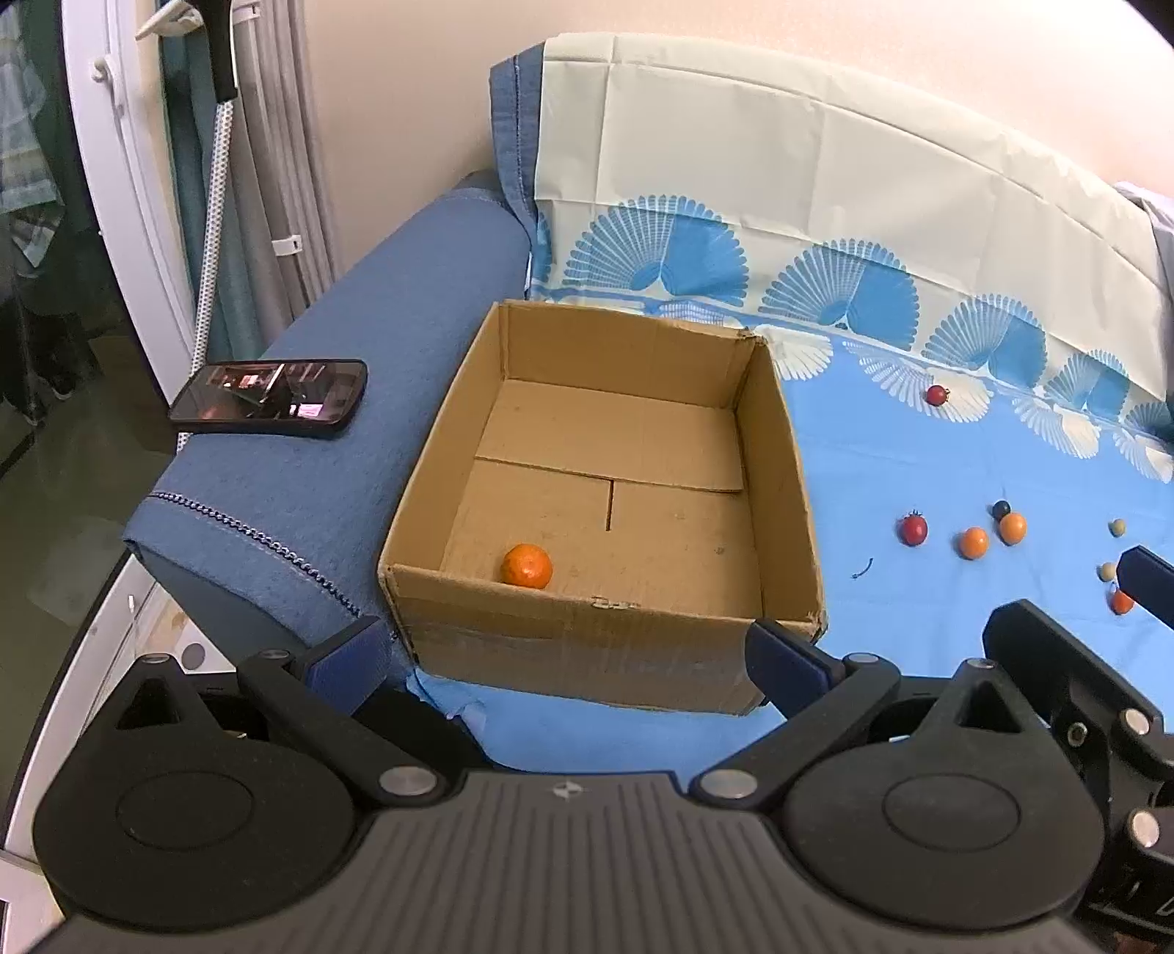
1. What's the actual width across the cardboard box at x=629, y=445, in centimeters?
28.8 cm
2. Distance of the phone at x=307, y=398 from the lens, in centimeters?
36.0 cm
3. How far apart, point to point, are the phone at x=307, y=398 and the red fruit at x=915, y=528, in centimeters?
58.7 cm
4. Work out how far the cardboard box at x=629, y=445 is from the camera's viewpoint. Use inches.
21.7 in
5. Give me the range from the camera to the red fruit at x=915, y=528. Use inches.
19.7 in
